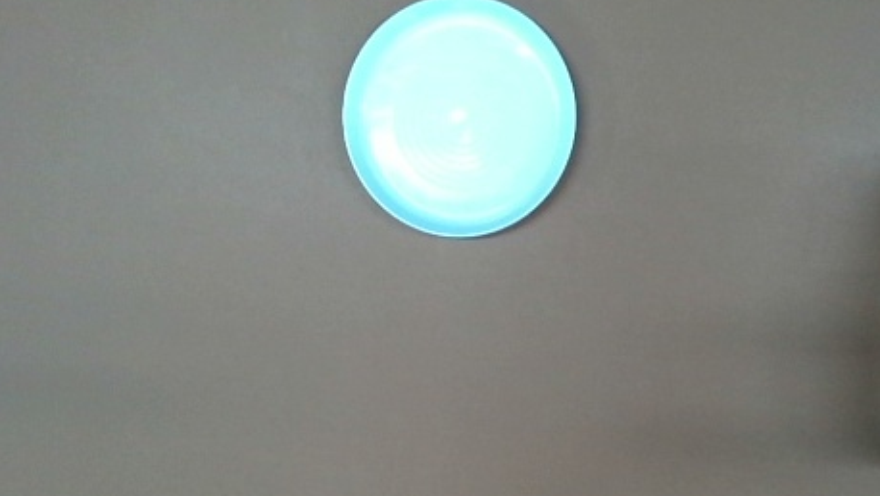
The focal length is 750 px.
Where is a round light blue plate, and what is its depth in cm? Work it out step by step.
Location: (460, 116)
Opposite edges: (341, 116), (577, 116)
Apparent span = 577 - 341 = 236 px
Real span: about 18.8 cm
Distance = focal length * real span / apparent span = 750 * 18.8 / 236 = 59.7 cm
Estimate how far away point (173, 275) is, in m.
0.64
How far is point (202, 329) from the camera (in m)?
0.65
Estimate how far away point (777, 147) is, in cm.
59.3
